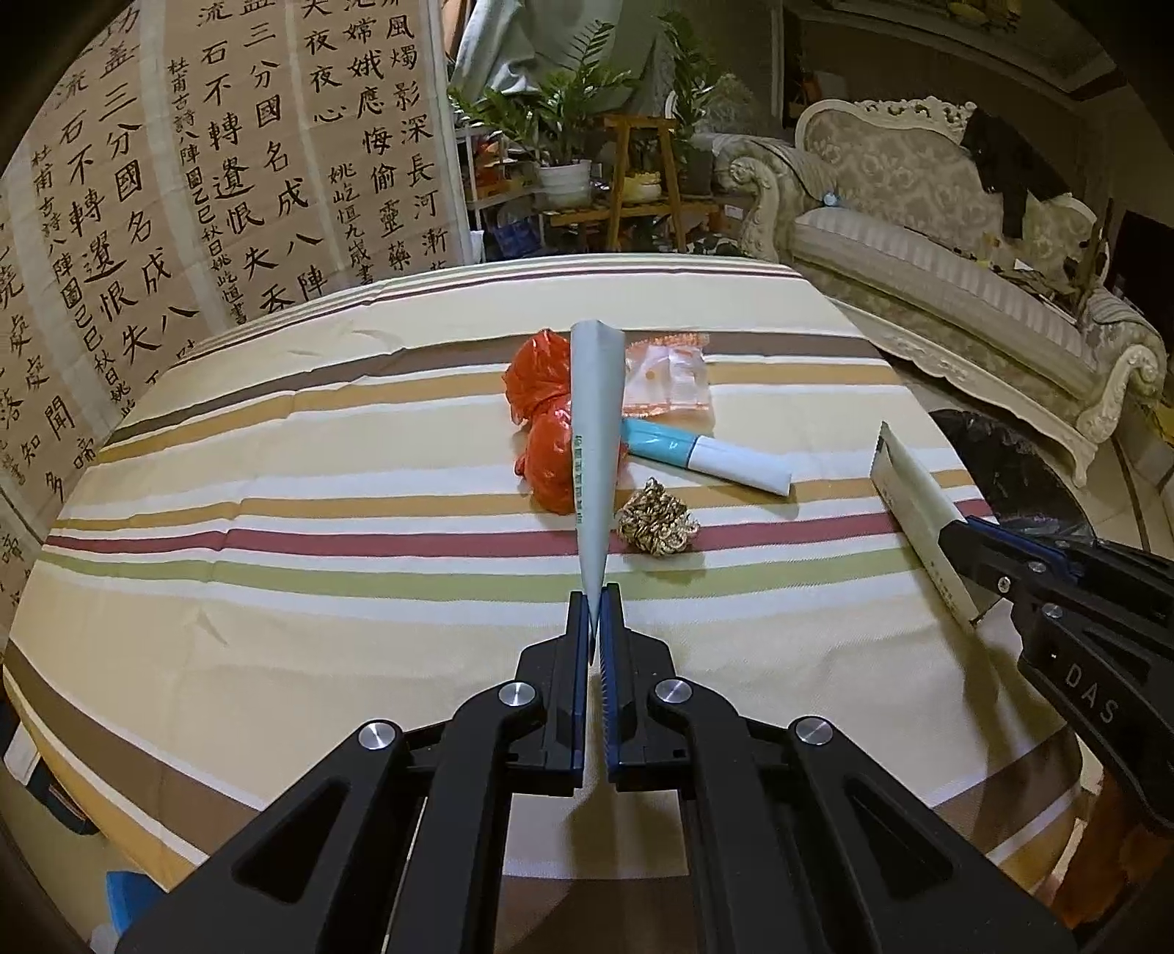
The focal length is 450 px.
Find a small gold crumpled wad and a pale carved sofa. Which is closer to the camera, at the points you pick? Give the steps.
Small gold crumpled wad: pixel (652, 523), depth ≈ 16.5 cm
Pale carved sofa: pixel (916, 219), depth ≈ 128.4 cm
Compare the depths: 16.5 < 128.4
Closer: small gold crumpled wad
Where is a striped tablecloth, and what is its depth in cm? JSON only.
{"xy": [293, 587], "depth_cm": 16.2}
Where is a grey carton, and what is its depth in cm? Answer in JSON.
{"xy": [599, 434], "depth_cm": 12.4}
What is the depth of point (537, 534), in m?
0.18
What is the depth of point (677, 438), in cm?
20.1
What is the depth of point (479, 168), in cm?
120.4
